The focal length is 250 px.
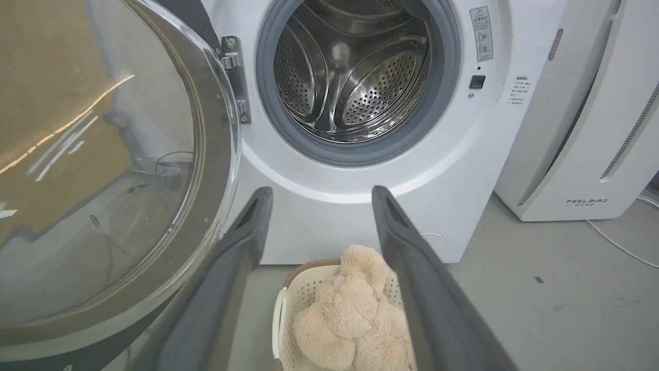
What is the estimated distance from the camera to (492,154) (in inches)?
18.56

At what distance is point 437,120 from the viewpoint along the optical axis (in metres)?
0.458

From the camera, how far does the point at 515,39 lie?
0.365 metres

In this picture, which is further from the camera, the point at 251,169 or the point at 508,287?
the point at 508,287

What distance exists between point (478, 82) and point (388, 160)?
0.204m

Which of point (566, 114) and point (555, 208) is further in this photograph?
point (555, 208)

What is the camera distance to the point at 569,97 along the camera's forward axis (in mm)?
613

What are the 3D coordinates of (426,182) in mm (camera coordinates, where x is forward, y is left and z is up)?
(507, -204, -5)

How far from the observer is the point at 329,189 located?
0.534 meters

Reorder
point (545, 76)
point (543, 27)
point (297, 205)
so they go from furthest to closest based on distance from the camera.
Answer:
point (545, 76)
point (297, 205)
point (543, 27)

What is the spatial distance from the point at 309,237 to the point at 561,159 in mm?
725

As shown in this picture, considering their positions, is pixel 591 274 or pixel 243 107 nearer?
pixel 243 107

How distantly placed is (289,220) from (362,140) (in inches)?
9.26

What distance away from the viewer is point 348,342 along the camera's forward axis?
1.397 ft

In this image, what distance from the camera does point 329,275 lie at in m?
0.501

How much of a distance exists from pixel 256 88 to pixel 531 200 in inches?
34.05

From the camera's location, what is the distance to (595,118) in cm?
58.4

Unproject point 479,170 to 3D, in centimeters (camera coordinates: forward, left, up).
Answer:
(49.0, -30.6, 1.9)

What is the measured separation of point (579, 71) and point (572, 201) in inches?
15.89

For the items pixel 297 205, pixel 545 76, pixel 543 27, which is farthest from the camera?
pixel 545 76

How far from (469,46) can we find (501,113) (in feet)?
0.431

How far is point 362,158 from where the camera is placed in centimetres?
49.9

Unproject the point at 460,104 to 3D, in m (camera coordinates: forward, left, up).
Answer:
(0.439, -0.240, 0.135)
